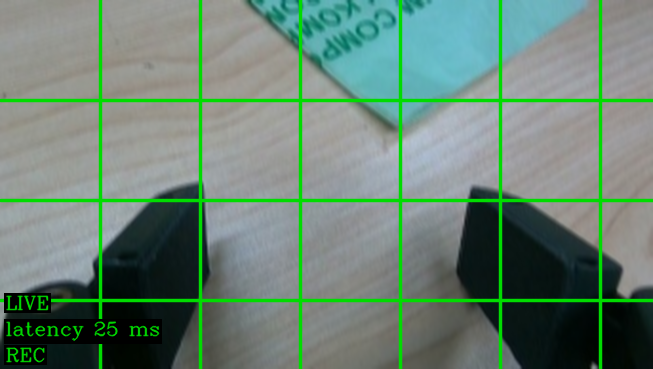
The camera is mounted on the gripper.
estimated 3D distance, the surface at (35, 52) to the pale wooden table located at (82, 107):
3.4 cm
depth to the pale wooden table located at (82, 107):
12.7 cm
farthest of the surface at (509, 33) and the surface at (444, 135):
The surface at (509, 33)
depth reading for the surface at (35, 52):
13.7 cm
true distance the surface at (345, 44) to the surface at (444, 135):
4.8 cm
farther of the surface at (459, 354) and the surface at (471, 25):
The surface at (471, 25)
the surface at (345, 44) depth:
14.8 cm
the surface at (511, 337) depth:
7.7 cm
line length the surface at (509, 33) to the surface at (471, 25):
1.4 cm
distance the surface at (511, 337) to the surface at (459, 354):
2.4 cm
